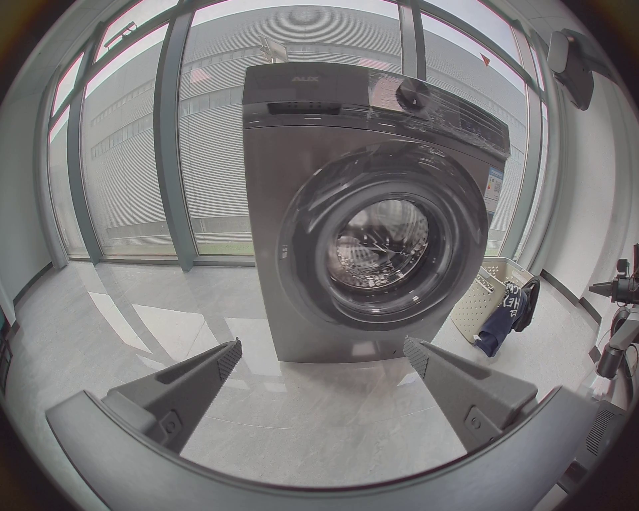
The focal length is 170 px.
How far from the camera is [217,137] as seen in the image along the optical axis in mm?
827

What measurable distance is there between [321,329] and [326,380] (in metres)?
0.249

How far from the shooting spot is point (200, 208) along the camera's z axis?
1.028 m

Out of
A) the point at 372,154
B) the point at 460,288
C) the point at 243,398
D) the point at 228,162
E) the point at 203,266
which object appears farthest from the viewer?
the point at 203,266

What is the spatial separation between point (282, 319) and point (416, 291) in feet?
1.232

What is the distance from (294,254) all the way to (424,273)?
0.342 m

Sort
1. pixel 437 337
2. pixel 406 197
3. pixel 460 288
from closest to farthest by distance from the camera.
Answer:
1. pixel 406 197
2. pixel 460 288
3. pixel 437 337

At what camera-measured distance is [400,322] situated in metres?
0.438

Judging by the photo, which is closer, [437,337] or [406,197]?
[406,197]

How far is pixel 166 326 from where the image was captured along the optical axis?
65.3 cm

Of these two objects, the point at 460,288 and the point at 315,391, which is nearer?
the point at 460,288

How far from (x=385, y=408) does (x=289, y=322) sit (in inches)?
17.46

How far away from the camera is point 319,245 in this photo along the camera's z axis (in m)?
0.345

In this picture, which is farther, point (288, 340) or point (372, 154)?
point (288, 340)

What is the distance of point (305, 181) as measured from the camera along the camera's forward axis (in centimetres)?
29.3

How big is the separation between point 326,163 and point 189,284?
1148mm

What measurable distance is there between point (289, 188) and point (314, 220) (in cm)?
7.4

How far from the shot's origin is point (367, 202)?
1.043ft

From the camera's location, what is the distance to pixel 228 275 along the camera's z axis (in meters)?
1.080

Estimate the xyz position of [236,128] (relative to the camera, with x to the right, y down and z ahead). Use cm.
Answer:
(-48.4, -74.0, 81.4)

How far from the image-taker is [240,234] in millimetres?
1138

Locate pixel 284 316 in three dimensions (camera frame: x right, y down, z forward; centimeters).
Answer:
(-9.4, 16.6, 45.2)

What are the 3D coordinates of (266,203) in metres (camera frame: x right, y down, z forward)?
(-0.099, -0.098, 0.311)
